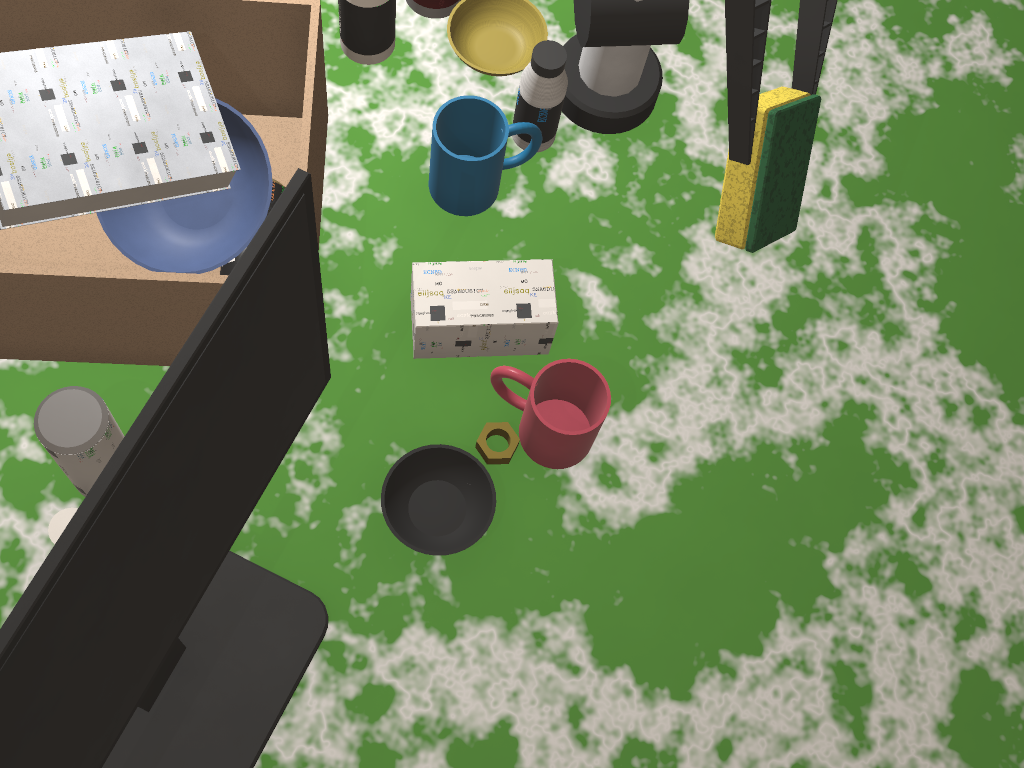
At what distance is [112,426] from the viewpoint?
0.941 metres

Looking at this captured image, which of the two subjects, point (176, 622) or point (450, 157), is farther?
point (450, 157)

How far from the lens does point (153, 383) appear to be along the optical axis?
1.077m

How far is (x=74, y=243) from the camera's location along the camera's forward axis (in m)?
1.114

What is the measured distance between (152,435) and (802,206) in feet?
2.440

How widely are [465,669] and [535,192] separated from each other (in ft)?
1.455

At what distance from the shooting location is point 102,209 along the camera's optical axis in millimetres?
983

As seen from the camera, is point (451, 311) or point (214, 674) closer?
point (214, 674)

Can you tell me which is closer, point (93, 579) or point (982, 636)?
point (93, 579)

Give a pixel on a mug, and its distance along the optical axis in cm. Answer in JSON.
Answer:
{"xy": [473, 138], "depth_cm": 115.6}

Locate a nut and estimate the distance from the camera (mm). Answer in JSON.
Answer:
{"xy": [500, 431], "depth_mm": 1080}

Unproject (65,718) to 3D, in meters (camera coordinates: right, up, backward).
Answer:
(-0.259, -0.194, -0.736)

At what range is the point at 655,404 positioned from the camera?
1.115m

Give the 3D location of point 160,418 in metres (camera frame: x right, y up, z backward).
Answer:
(-0.181, -0.018, -0.654)

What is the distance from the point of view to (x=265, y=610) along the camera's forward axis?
1.007 m

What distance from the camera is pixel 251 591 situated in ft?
3.319

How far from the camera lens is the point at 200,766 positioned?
960mm

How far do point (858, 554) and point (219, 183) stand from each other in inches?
24.29

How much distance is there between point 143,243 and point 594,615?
490mm
